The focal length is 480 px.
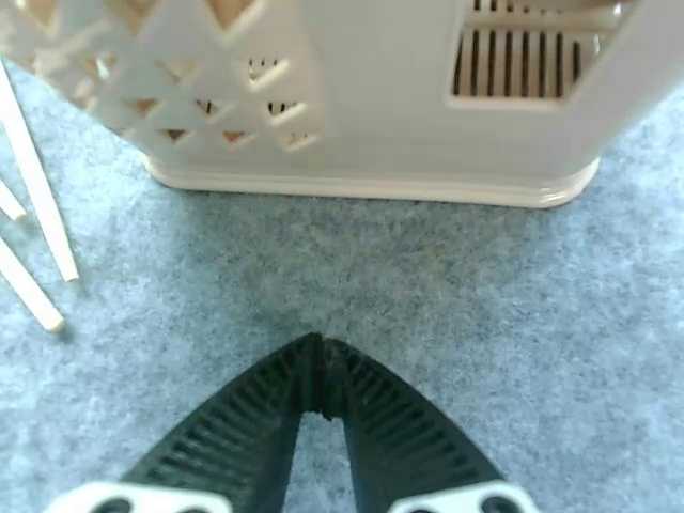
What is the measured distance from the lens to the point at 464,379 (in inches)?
5.41

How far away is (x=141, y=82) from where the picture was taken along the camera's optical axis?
0.098 m

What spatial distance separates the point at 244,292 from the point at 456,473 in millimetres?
88

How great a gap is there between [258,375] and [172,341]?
51mm

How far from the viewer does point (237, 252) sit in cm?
15.1

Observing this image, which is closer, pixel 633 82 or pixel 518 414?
pixel 633 82

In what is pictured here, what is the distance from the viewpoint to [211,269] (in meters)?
0.151

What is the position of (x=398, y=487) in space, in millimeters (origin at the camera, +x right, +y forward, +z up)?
(7, 79, -38)

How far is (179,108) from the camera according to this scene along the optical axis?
0.353 feet

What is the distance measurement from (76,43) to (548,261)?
0.416 feet

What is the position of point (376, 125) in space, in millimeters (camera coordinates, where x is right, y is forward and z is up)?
(5, 106, 29)

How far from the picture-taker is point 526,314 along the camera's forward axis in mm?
140

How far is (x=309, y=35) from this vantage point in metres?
0.078

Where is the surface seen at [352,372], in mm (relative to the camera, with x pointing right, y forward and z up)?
(-1, 113, -27)

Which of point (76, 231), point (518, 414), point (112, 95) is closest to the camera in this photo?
point (112, 95)

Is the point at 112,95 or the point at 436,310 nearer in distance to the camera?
the point at 112,95

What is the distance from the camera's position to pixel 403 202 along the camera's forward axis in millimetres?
149

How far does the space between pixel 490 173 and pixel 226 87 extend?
7.2 cm

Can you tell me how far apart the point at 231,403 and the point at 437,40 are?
7.9 centimetres

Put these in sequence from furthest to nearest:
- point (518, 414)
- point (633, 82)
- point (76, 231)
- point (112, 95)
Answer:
point (76, 231) → point (518, 414) → point (112, 95) → point (633, 82)

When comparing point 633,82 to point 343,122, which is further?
point 343,122

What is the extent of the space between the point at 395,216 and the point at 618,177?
0.221ft

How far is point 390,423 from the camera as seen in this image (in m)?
0.095
